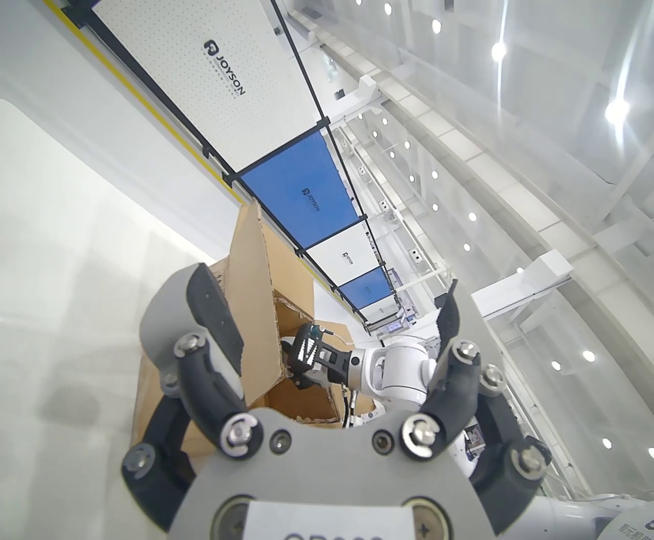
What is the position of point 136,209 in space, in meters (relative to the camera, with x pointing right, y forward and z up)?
(-0.377, 0.449, 0.116)

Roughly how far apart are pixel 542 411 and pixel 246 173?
10.42m

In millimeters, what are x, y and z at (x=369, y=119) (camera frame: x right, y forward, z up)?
(1654, 10904, 6835)

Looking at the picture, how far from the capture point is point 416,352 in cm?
39.1

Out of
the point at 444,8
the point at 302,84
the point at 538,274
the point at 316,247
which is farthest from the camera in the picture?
the point at 444,8

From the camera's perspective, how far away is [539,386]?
754.7cm

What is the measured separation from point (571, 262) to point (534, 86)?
499.0 cm

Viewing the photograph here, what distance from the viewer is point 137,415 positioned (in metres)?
0.30

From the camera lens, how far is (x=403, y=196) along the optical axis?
10.35 metres

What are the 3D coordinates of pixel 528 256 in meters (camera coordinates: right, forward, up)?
(5.664, 6.900, 0.380)

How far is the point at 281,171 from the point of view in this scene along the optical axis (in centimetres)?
249.7

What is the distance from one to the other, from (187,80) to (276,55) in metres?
0.68

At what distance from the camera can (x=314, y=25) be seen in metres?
10.47

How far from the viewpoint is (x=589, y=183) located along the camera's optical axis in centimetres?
600.9

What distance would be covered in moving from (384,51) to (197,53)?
37.340 ft

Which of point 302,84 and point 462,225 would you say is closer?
point 302,84

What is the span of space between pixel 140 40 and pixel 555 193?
9.57m

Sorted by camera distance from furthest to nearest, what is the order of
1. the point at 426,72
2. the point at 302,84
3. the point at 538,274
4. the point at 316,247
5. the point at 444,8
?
the point at 426,72 → the point at 444,8 → the point at 538,274 → the point at 316,247 → the point at 302,84

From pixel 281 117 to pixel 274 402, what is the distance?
90.24 inches

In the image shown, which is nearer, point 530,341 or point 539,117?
point 539,117

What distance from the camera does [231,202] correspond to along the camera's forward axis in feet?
7.62

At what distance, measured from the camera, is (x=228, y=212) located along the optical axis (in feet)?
7.17

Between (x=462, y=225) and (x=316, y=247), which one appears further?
(x=462, y=225)
